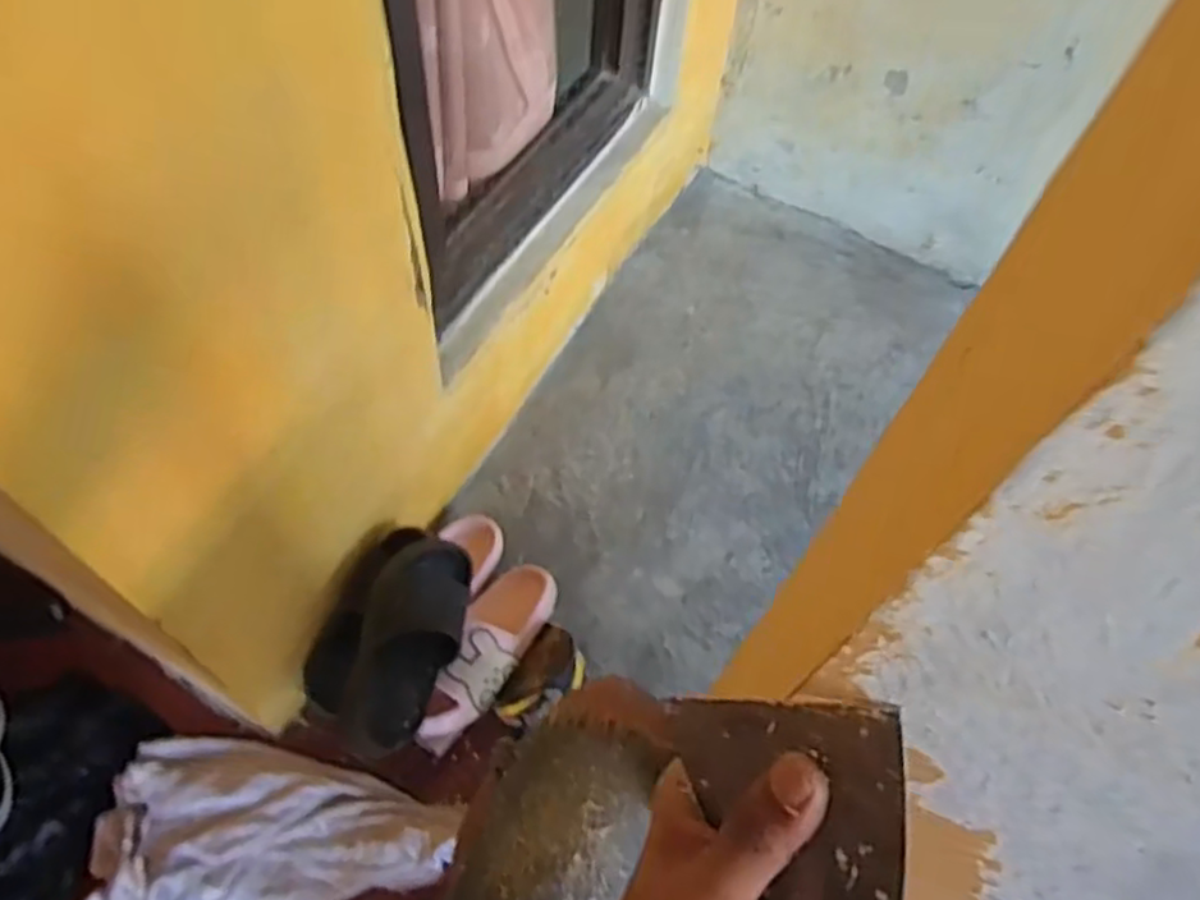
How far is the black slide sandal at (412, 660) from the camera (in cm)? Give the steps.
Edge pixels: (435, 536), (379, 758)
Physical size across the view ≈ 25.3 cm
Size in the image = √((435 − 379)² + (758 − 536)²) = 229 px
Focal length ≈ 870 px
Depth = focal length × physical size / size in the image = 870 × 25.3 / 229 = 96.1 cm
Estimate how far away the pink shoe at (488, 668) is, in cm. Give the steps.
Edge pixels: (540, 566), (420, 747)
Physical size across the view ≈ 26.2 cm
Size in the image = √((540 − 420)² + (747 − 566)²) = 217 px
Depth = focal length × physical size / size in the image = 870 × 26.2 / 217 = 105.0 cm
